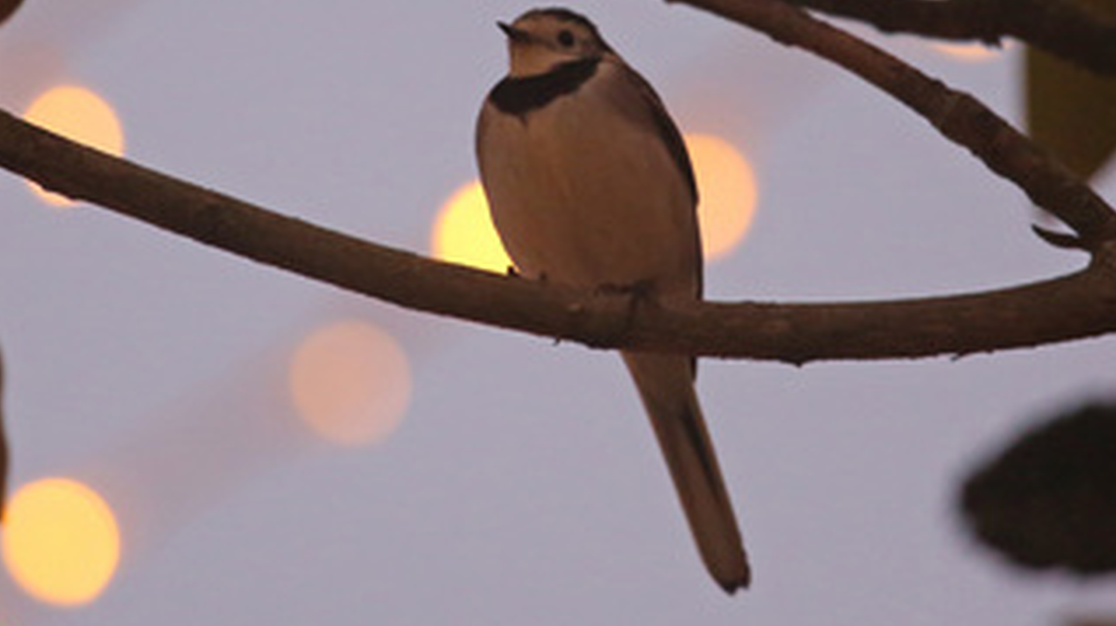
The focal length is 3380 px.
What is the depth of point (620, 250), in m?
0.94
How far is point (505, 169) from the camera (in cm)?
91.5
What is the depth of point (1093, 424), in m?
0.72
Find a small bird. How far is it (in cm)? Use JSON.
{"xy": [610, 225], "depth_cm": 93.2}
